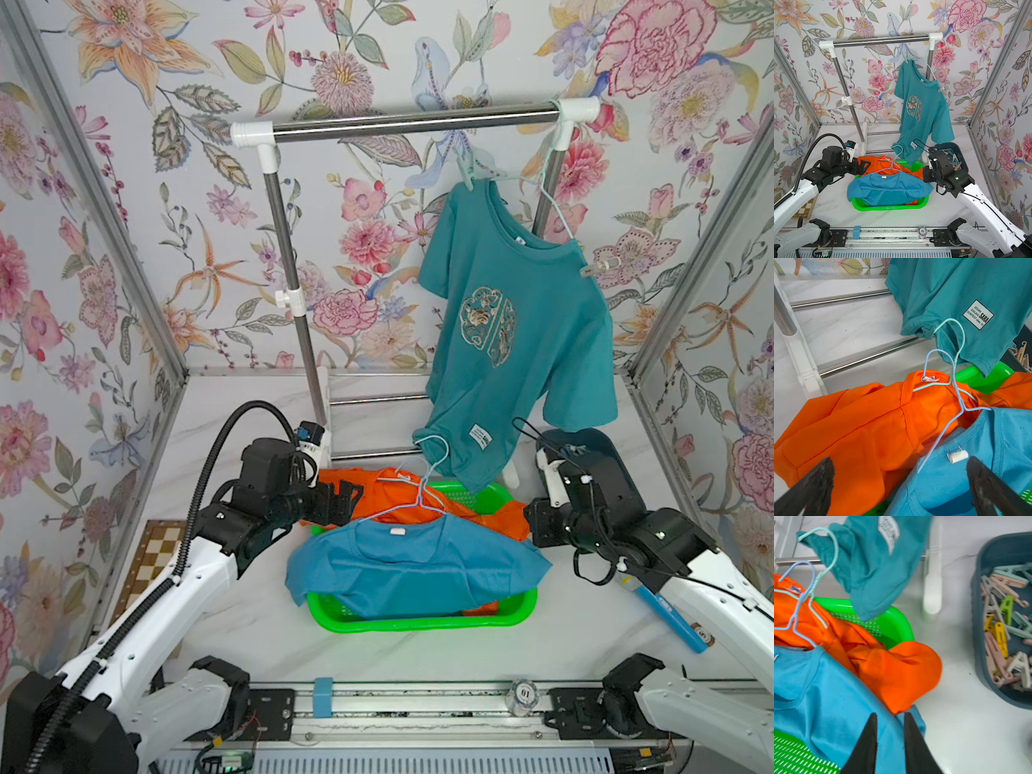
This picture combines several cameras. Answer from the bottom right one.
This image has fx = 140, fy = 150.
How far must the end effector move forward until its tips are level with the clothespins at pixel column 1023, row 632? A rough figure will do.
approximately 16 cm

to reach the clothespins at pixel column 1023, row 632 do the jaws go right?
yes

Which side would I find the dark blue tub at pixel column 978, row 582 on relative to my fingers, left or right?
right

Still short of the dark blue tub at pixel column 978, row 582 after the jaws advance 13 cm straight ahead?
yes

